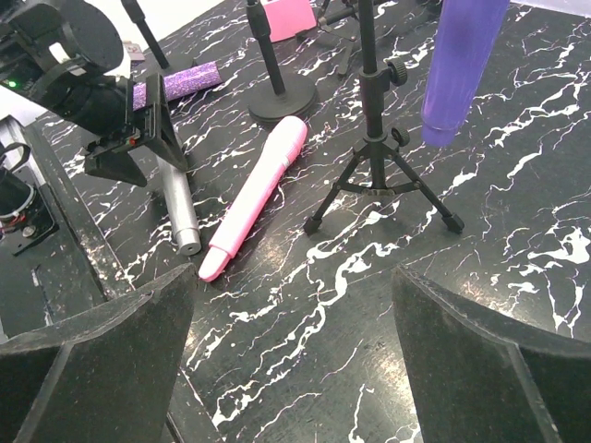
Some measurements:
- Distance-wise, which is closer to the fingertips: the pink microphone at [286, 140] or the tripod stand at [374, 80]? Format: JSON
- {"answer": "tripod stand"}
